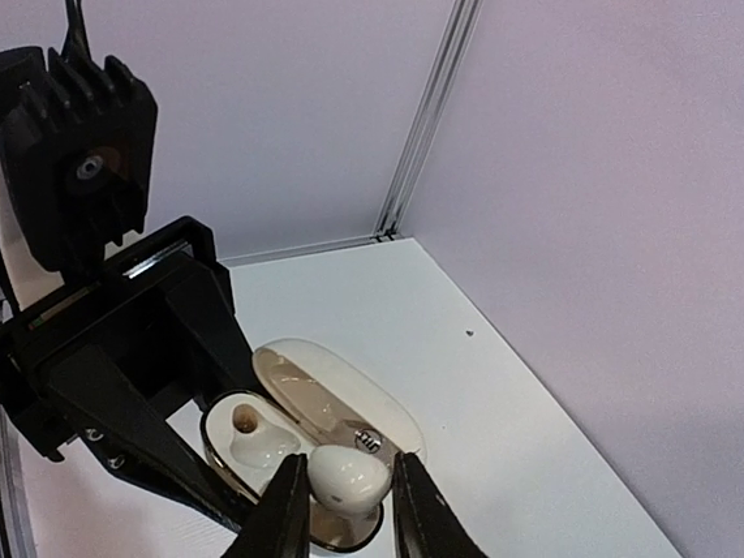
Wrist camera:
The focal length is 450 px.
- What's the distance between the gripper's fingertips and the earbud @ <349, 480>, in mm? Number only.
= 10
